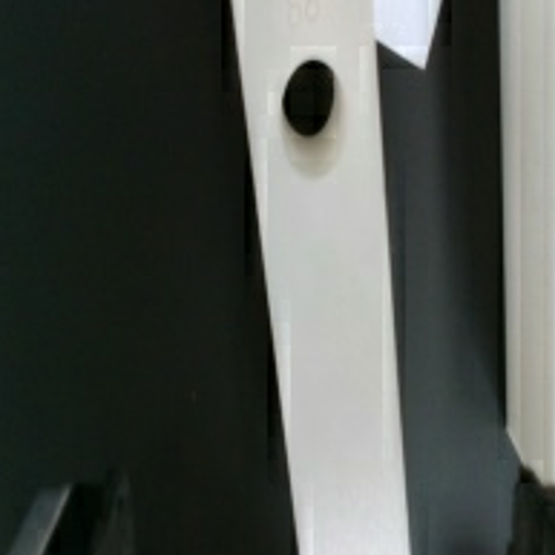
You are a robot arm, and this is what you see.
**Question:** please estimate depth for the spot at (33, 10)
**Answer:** 5 in.

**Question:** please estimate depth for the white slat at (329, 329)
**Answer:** 4 in.

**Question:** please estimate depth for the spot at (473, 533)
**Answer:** 6 in.

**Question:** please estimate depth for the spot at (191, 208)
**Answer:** 6 in.

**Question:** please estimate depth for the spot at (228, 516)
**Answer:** 6 in.

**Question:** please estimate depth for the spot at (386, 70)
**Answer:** 5 in.

